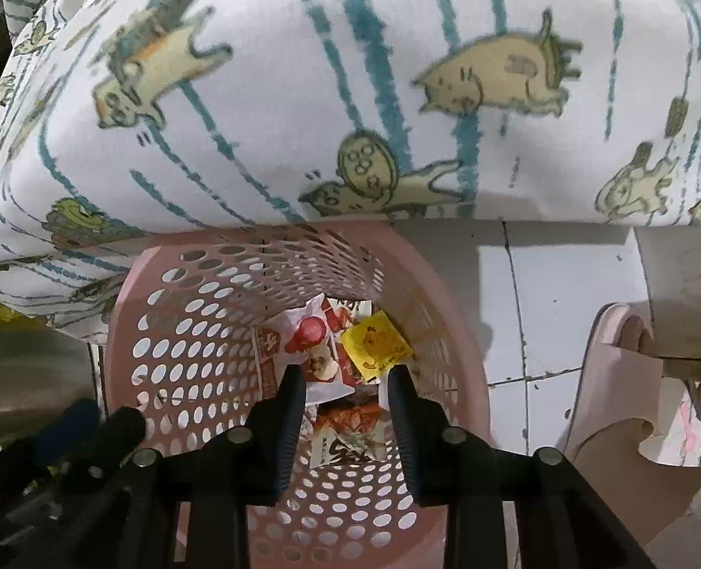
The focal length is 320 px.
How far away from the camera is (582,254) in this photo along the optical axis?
0.32 meters

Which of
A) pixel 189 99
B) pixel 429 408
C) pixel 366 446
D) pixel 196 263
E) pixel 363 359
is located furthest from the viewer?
pixel 363 359

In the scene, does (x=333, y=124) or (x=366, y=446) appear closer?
(x=333, y=124)

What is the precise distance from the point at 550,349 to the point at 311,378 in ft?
0.90

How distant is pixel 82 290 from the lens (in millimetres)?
209

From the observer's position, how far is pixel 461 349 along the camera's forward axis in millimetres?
133

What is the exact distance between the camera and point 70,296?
0.648 ft

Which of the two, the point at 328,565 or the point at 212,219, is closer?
the point at 212,219

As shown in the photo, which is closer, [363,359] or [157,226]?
[157,226]

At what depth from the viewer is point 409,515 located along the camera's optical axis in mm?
152

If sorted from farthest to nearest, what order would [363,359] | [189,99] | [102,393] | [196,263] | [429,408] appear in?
1. [102,393]
2. [363,359]
3. [196,263]
4. [429,408]
5. [189,99]

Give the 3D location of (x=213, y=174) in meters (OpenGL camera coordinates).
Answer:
(-0.040, 0.032, -0.084)

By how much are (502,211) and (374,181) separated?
4.9 cm

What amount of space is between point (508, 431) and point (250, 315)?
0.32 metres

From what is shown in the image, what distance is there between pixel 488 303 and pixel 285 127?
0.32 meters

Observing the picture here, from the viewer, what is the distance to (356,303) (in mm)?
341

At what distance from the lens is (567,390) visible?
30.3cm

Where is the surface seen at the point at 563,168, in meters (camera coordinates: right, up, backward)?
(0.065, 0.035, -0.078)

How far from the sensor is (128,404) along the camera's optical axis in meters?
0.18

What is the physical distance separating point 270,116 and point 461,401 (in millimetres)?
136

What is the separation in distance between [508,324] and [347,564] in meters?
0.29

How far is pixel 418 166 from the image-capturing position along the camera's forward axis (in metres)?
0.09

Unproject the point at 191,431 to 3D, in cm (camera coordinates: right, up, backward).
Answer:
(-13.7, -12.6, -23.3)
